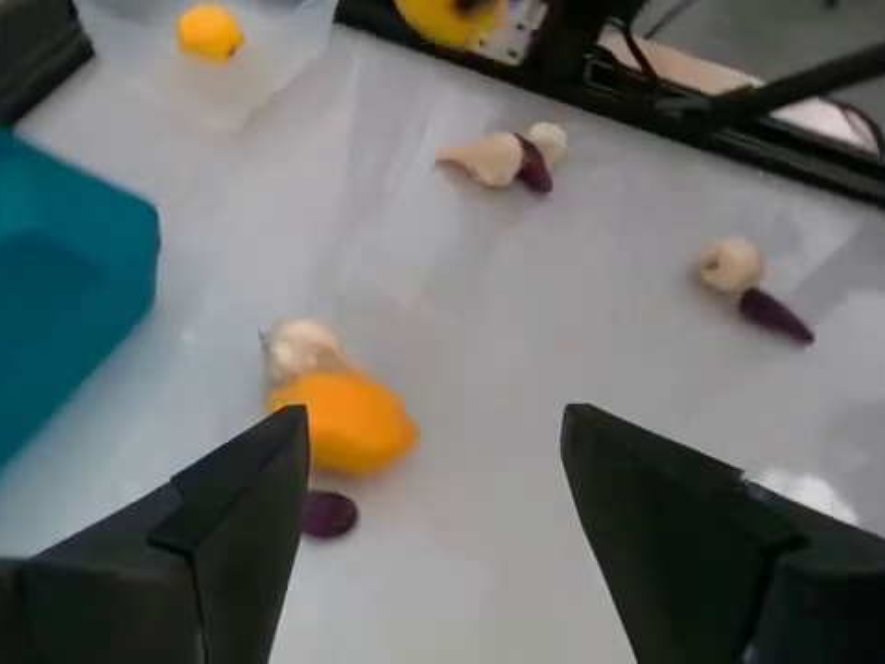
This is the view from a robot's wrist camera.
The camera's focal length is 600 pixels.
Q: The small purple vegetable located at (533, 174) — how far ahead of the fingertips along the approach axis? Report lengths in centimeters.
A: 39.3 cm
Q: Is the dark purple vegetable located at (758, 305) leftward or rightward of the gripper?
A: Right
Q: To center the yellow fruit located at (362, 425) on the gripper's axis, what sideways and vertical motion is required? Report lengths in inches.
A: Left by 0.8 in and down by 3.3 in
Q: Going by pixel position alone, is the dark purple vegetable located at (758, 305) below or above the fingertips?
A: Above
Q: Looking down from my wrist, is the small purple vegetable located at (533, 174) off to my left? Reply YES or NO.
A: NO
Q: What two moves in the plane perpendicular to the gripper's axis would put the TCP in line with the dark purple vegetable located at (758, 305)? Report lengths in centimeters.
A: Right by 26.2 cm and down by 6.9 cm
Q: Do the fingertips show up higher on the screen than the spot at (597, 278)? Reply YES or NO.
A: NO
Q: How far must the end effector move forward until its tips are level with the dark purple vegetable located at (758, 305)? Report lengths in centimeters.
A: 31.6 cm
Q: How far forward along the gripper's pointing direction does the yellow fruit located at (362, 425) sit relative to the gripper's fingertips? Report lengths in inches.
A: 6.5 in
